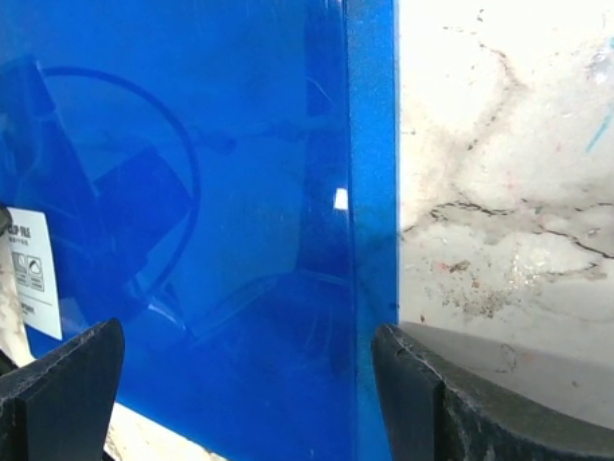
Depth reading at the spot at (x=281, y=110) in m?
0.159 m.
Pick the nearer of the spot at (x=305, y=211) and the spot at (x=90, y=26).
The spot at (x=305, y=211).
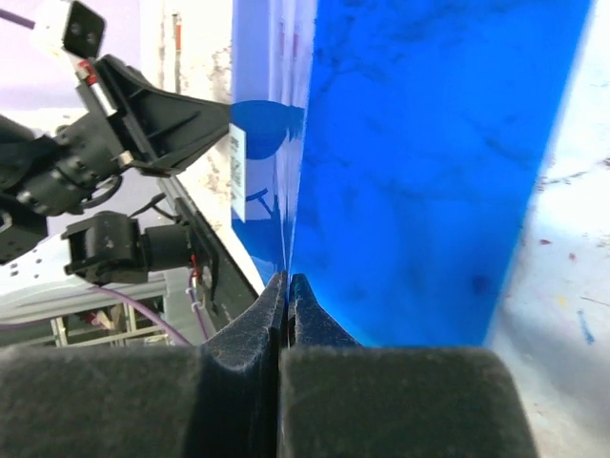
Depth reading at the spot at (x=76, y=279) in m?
0.446 m.
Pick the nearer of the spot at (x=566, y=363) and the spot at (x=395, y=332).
The spot at (x=566, y=363).
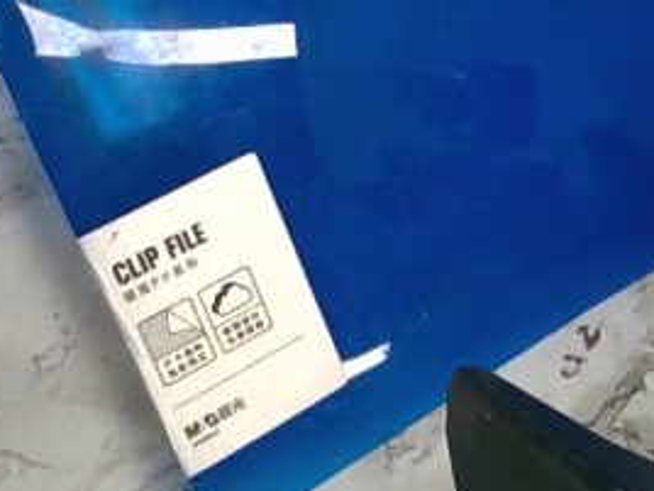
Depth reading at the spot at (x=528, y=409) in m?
0.125 m.
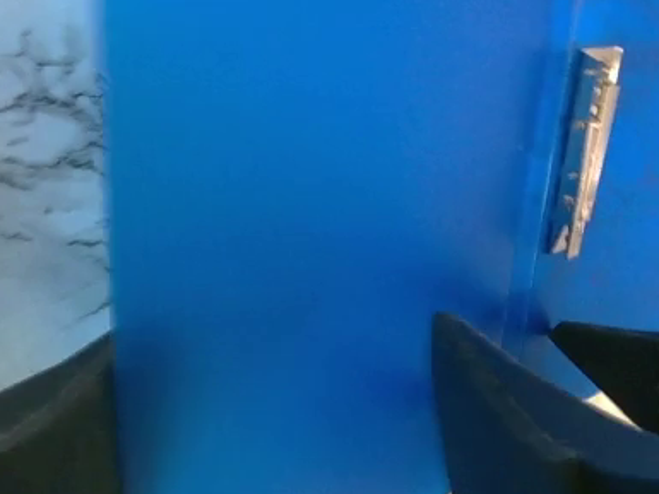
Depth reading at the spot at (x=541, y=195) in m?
0.315 m.
